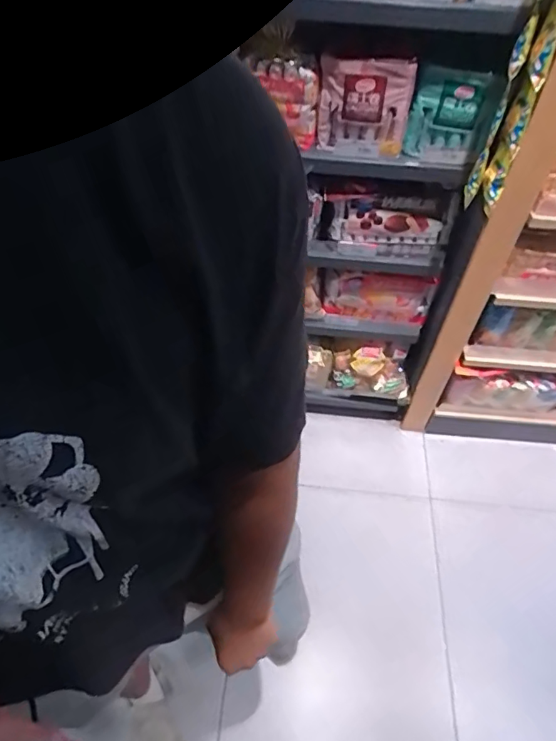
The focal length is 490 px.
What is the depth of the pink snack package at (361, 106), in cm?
99.3
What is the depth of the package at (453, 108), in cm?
98.0
